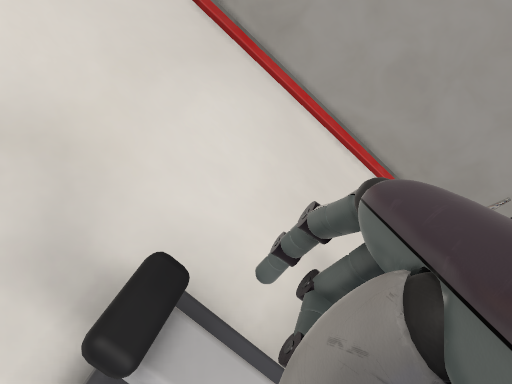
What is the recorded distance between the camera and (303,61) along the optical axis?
260.4 cm

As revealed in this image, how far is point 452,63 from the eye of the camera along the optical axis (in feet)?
7.612

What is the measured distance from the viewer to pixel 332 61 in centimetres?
254.2

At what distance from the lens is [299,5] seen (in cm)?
241.3

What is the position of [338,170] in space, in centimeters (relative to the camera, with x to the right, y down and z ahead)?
(14.9, -3.9, 67.8)

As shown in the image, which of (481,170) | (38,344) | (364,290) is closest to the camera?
(364,290)

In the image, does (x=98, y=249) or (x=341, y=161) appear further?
(x=341, y=161)

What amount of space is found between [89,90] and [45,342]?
270 mm

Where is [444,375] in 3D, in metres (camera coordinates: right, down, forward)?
(0.037, 0.036, 0.074)

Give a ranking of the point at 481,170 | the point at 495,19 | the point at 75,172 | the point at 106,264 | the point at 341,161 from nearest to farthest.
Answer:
the point at 106,264
the point at 75,172
the point at 341,161
the point at 495,19
the point at 481,170

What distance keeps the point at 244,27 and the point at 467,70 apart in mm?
1467

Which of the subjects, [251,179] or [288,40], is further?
[288,40]

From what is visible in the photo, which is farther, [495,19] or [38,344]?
[495,19]

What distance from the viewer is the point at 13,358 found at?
25.2cm

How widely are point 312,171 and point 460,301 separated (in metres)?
0.557

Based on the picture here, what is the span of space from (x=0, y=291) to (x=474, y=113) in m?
2.762

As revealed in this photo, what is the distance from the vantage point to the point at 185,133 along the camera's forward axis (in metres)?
0.479

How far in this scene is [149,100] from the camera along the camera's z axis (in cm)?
47.0

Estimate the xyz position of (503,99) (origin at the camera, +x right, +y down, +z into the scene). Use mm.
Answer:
(1544, -577, 2342)

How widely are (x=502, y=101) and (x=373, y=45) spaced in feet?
2.872

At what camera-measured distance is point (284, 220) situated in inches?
19.96

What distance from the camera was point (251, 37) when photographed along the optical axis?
8.515 ft

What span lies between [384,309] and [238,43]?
0.693 metres
